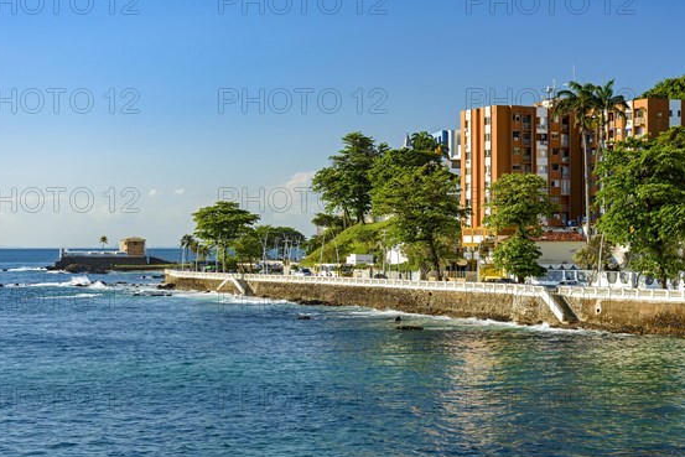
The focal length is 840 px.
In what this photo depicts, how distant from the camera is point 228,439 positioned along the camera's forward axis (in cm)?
3733

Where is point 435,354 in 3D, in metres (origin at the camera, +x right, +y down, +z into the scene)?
(6.66, 9.06, 60.22)

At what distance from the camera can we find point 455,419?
131ft

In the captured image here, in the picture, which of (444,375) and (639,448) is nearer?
(639,448)

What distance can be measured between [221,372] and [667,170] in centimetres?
4306

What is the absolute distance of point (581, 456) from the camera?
109 ft

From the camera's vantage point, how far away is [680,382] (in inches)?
1858

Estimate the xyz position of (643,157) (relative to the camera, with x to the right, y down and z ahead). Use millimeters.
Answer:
(26143, -6130, 73140)

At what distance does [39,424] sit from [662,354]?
3975 cm

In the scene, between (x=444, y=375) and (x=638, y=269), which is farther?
(x=638, y=269)

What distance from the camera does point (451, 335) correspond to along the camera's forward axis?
7185cm

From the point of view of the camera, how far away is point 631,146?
78.3 metres

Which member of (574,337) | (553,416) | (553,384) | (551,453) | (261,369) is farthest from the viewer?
(574,337)

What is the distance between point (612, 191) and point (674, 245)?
8.14 meters

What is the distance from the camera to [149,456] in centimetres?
3491

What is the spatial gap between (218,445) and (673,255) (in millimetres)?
51186

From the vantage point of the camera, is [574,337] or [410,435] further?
[574,337]

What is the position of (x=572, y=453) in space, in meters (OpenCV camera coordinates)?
(9.18, 8.99, 33.48)

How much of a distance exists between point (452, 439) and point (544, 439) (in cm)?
388

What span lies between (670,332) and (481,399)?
28208mm

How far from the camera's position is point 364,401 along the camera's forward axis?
44226mm

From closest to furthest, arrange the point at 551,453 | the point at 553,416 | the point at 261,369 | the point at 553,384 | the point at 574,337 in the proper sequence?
the point at 551,453 → the point at 553,416 → the point at 553,384 → the point at 261,369 → the point at 574,337

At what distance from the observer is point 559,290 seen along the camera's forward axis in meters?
78.0
